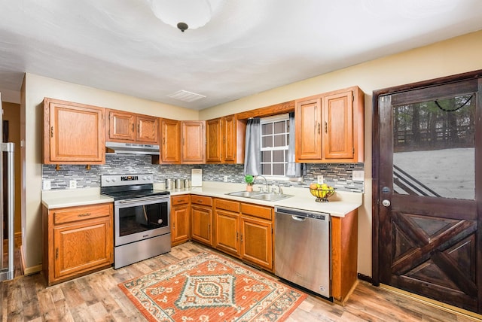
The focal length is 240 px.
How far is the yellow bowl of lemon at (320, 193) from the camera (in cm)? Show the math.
Edge pixels: (309, 191), (335, 191)
True size ≈ 29.1 cm
Size in pixels = 335 - 309 = 26 px
Distance = focal length * true size / size in pixels = 240 * 29.1 / 26 = 268.6 cm
